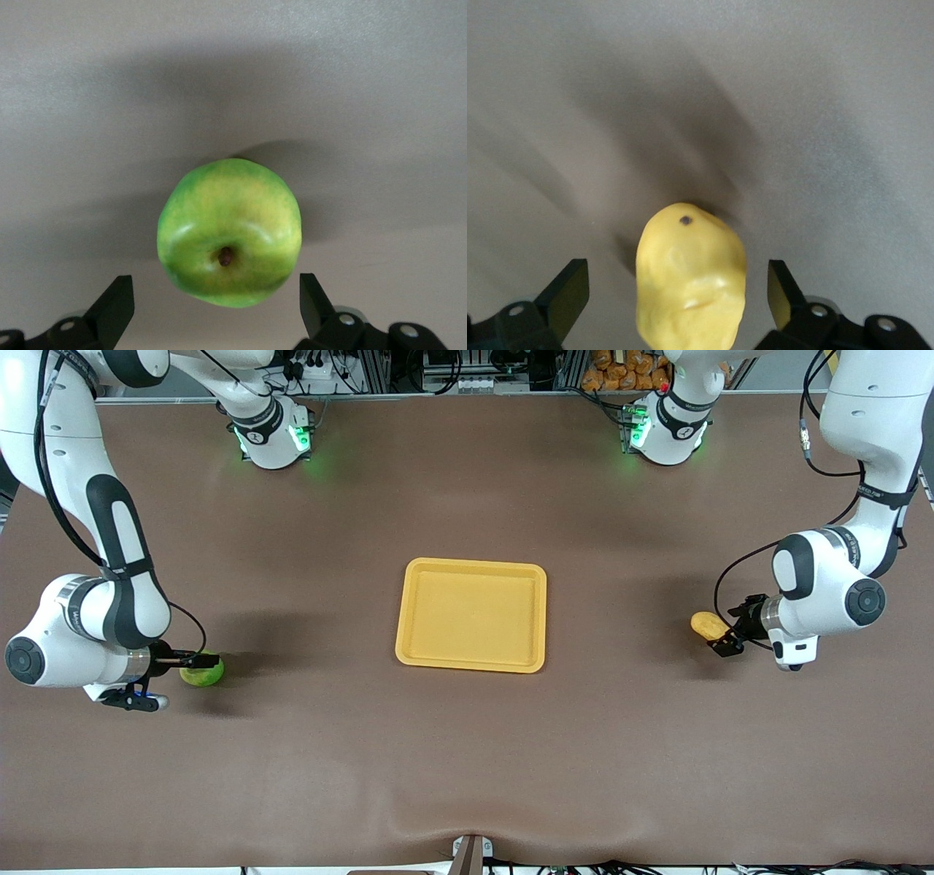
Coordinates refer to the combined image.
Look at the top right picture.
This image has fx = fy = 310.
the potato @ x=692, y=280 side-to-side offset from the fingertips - right: 0.008m
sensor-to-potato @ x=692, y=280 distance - 0.121m
